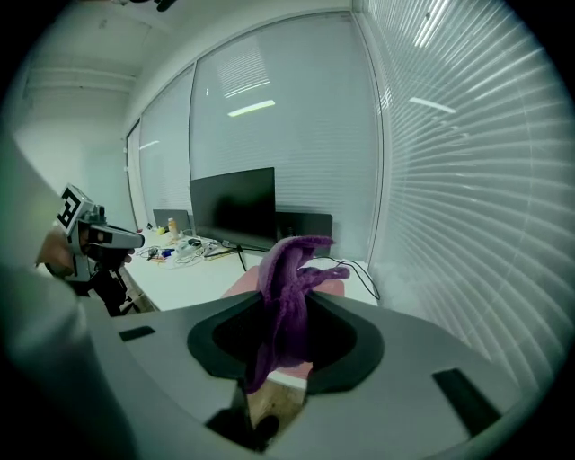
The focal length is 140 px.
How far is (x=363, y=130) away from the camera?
0.52 m

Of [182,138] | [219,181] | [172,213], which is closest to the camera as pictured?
[219,181]

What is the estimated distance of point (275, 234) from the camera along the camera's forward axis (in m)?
0.58

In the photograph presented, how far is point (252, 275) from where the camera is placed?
603 millimetres

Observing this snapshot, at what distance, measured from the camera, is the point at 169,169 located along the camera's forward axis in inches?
38.98

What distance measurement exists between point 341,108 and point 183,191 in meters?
1.28

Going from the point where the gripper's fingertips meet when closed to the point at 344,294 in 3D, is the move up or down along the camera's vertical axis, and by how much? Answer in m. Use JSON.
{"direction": "down", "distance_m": 0.207}

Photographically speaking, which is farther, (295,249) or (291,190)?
(291,190)

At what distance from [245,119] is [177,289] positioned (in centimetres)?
96.1

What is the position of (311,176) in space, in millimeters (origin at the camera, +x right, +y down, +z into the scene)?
(120, -256, 665)

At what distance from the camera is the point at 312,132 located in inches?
23.37

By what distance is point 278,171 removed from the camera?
70.6 centimetres

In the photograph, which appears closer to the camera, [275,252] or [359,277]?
[275,252]

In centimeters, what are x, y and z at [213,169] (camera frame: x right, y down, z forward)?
(-51.5, -39.8, 83.3)

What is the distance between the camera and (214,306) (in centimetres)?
6.7

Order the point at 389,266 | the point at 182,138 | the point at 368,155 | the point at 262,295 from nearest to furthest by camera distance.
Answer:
1. the point at 262,295
2. the point at 389,266
3. the point at 368,155
4. the point at 182,138

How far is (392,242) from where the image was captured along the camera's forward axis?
0.48m

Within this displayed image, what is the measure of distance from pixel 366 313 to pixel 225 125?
3.462 ft

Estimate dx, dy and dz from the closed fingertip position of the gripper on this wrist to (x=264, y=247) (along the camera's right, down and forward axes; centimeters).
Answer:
(-10.1, 4.3, 51.4)

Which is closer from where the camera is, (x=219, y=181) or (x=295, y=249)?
(x=295, y=249)

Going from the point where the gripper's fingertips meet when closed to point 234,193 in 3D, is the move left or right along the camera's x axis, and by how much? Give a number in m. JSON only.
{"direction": "left", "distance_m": 0.242}

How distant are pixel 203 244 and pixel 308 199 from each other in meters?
0.77

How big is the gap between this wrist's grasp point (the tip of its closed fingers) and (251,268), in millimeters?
603

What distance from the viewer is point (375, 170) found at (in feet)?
1.82

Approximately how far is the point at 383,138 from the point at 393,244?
0.48 m

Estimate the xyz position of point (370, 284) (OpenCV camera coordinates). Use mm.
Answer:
(354, 247, 504)

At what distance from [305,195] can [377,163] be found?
1.283ft
